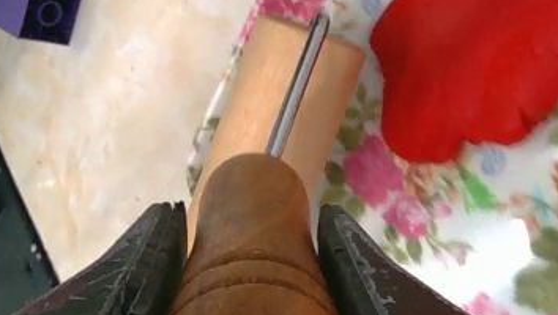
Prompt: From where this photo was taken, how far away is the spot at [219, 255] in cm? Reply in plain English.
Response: It's roughly 10.9 centimeters from the lens.

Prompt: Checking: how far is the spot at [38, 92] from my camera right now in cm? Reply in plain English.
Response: Roughly 38.6 centimeters.

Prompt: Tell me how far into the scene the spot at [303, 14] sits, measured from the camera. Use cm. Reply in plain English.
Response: Roughly 27.6 centimeters from the viewpoint.

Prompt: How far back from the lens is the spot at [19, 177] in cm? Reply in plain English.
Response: 39.6 centimeters, roughly.

